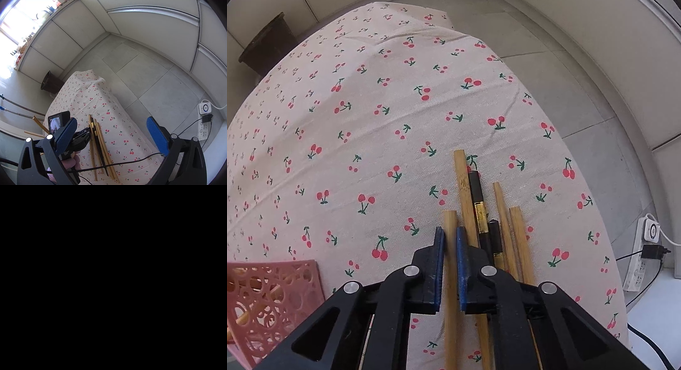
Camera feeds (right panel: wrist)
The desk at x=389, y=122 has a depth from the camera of 14.0cm.
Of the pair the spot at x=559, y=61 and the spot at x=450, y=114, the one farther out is the spot at x=559, y=61.
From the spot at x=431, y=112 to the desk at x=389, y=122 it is 3.4cm.
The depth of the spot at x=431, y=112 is 14.1cm.
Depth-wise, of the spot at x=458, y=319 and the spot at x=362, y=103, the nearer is the spot at x=458, y=319.
